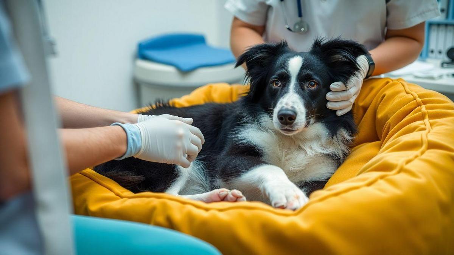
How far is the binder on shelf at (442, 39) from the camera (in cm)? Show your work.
Opposite edges: (443, 25), (443, 57)
True size ≈ 26.3 cm
Size in the image = 57 − 25 = 32 px
Focal length ≈ 400 px
Depth = focal length × true size ÷ size in the image = 400 × 26.3 ÷ 32 = 328.8 cm
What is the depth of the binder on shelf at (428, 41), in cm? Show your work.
Opposite edges: (433, 20), (426, 58)
True size ≈ 31.1 cm
Size in the image = √((433 − 426)² + (58 − 20)²) = 39 px
Depth = focal length × true size ÷ size in the image = 400 × 31.1 ÷ 39 = 319.0 cm
